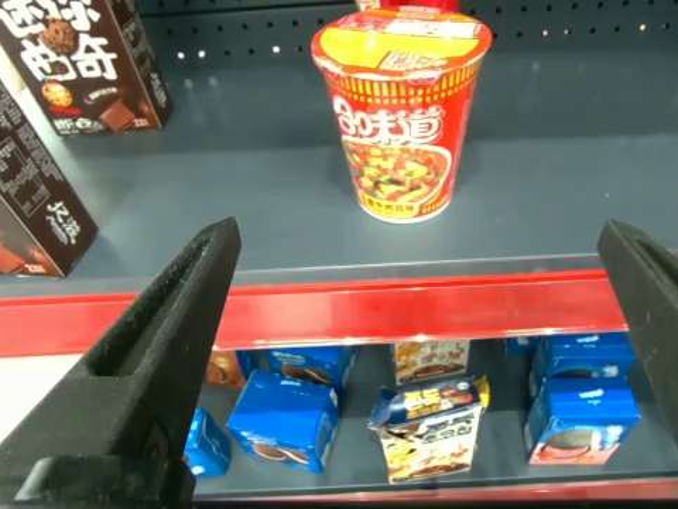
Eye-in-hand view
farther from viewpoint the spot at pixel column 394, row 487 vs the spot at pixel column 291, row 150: the spot at pixel column 394, row 487
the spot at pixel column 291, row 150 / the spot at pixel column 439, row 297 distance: 171 mm
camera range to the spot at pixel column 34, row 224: 272 mm
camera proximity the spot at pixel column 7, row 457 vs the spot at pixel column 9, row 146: the spot at pixel column 7, row 457
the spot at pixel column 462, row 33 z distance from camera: 237 mm
